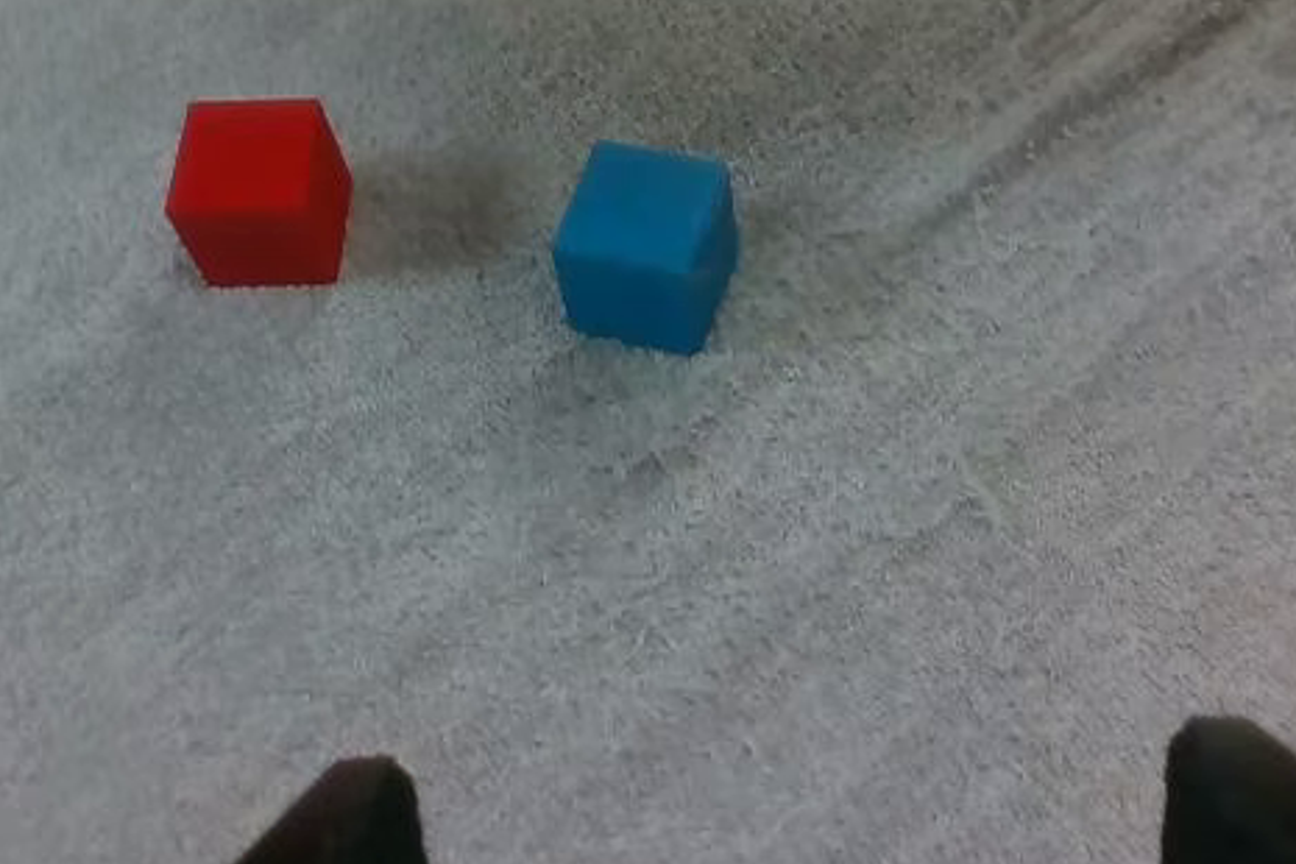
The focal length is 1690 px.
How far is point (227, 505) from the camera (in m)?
0.46
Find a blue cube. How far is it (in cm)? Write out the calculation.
Location: (645, 241)
Edges: (629, 343), (663, 148)
Size in the image = sqrt((663 - 629)**2 + (343 - 148)**2) = 198 px
Real size ~ 5.6 cm
Distance from the camera = focal length * real size / size in the image = 1690 * 5.6 / 198 = 47.8 cm
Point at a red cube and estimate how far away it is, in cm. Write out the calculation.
Location: (263, 193)
Edges: (255, 102), (260, 286)
Size in the image = sqrt((260 - 255)**2 + (286 - 102)**2) = 184 px
Real size ~ 5.3 cm
Distance from the camera = focal length * real size / size in the image = 1690 * 5.3 / 184 = 48.7 cm
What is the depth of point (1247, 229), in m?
0.49
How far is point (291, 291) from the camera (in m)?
0.50
